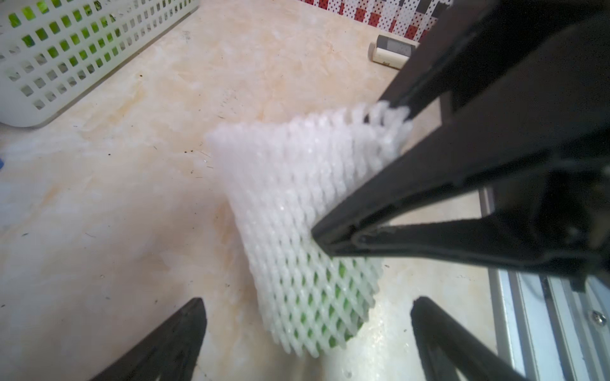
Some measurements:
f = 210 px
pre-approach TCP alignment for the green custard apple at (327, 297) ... 0.3in to the right, then 0.2in up
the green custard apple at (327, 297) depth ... 3.7in
